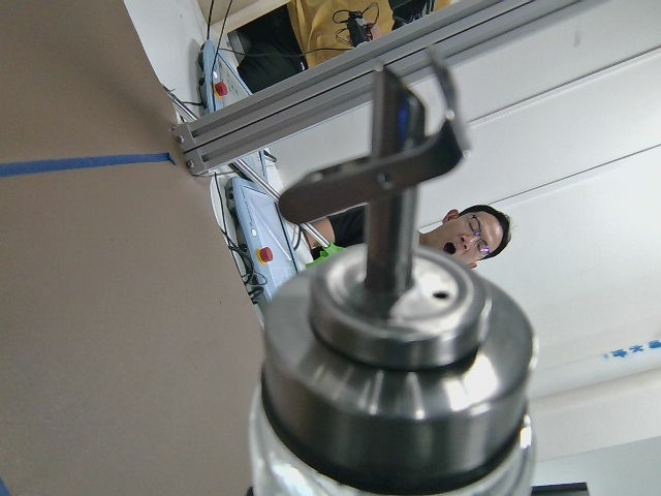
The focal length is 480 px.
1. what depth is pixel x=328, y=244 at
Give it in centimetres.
Its depth is about 122.1 centimetres.
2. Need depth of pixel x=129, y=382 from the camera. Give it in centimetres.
Somewhere near 39.4 centimetres.
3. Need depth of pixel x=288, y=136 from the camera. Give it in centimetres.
Maybe 57.6 centimetres.
